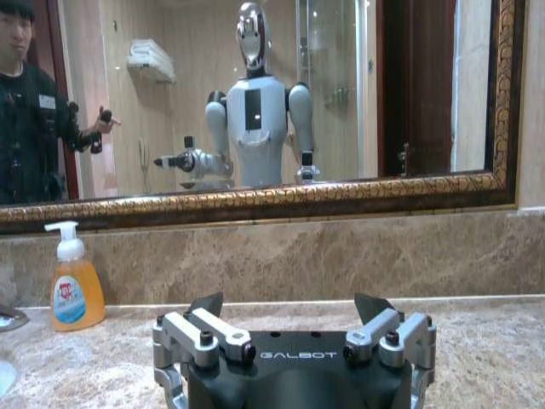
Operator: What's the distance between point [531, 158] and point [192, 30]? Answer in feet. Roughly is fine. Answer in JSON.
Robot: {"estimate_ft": 10}
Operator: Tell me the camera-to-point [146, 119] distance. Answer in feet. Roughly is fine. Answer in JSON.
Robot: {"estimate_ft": 8}
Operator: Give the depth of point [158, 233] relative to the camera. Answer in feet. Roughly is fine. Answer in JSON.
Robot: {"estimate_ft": 2}
